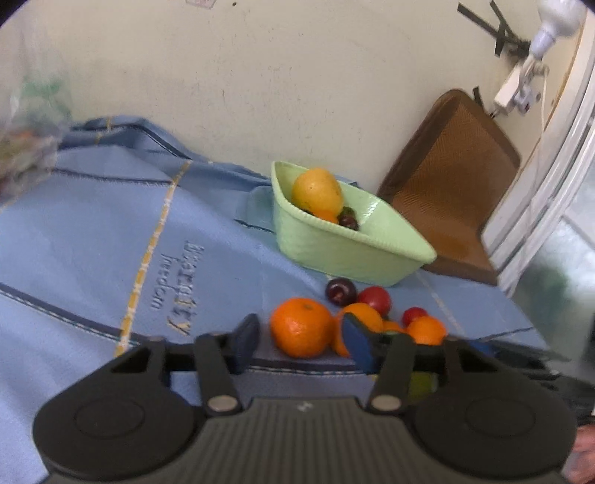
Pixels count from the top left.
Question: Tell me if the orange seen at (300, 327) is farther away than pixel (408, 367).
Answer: Yes

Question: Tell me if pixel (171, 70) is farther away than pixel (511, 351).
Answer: Yes

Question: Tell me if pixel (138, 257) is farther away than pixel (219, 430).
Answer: Yes

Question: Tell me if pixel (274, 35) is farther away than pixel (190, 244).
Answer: Yes

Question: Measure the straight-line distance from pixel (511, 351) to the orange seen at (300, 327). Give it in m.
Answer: 0.185

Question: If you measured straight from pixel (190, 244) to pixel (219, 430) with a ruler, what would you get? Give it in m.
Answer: 0.179

